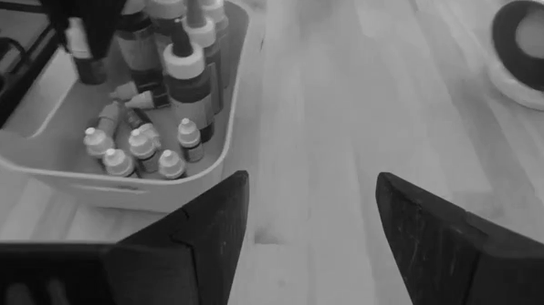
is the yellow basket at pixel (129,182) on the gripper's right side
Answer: No.
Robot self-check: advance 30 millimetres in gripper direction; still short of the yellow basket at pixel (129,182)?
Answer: Yes.
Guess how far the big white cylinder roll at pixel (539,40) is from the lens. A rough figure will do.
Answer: The distance from the camera to the big white cylinder roll at pixel (539,40) comes out to 320 millimetres.
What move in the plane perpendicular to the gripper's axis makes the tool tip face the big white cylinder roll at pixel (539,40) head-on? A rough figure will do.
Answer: The lateral and vertical move bringing the gripper in line with the big white cylinder roll at pixel (539,40) is 267 millimetres right and 46 millimetres up.
